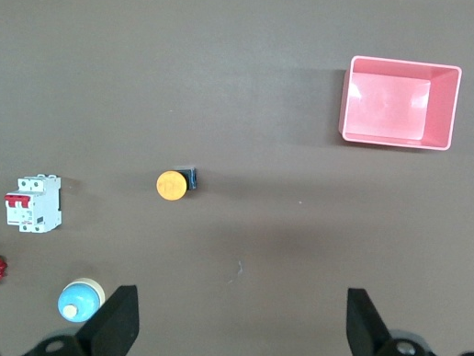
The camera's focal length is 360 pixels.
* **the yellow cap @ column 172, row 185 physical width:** 3.8 centimeters.
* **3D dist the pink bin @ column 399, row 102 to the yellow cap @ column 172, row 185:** 34.6 centimeters.
